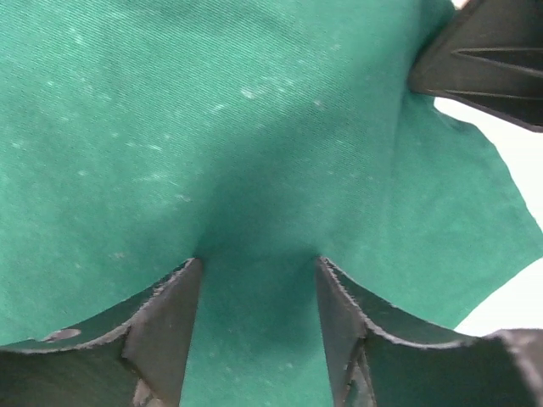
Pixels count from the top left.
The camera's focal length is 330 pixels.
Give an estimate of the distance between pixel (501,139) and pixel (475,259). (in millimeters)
78 millimetres

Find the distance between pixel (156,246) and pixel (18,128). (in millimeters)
67 millimetres

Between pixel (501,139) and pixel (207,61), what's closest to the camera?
Pixel (207,61)

